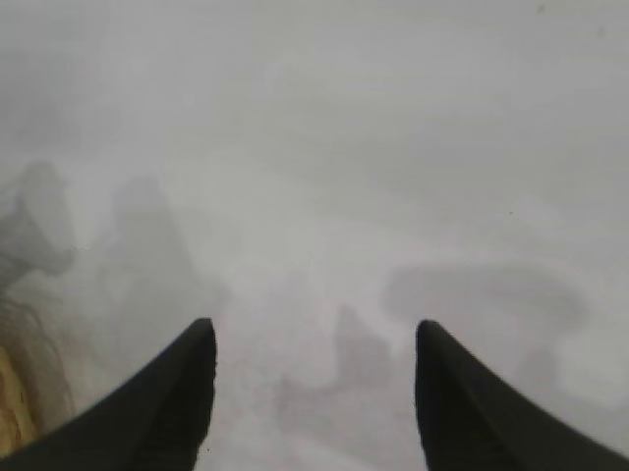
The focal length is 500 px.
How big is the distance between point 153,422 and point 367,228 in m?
0.194

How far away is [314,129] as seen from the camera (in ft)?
0.965

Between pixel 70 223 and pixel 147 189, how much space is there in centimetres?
5.7

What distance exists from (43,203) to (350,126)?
208 mm

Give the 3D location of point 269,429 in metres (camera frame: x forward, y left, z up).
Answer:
(0.248, 0.023, -0.100)

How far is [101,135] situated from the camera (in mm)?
338

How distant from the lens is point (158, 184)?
1.024 ft

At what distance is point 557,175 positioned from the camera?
24.5 cm

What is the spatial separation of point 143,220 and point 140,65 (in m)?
0.117

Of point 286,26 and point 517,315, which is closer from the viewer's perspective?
point 517,315

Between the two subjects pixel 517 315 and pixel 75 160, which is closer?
pixel 517 315

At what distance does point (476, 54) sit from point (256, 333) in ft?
0.634

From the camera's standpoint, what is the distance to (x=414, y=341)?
0.783 feet

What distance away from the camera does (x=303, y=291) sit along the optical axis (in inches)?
10.33

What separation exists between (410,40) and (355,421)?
0.694 feet

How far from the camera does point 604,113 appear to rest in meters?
0.250

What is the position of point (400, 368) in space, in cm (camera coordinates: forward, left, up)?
(23.7, -3.9, -6.8)

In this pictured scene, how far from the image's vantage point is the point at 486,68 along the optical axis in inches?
10.82

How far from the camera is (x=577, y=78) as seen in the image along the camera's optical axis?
259 mm

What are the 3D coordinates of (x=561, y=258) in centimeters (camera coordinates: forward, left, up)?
(23.2, -11.2, -1.5)
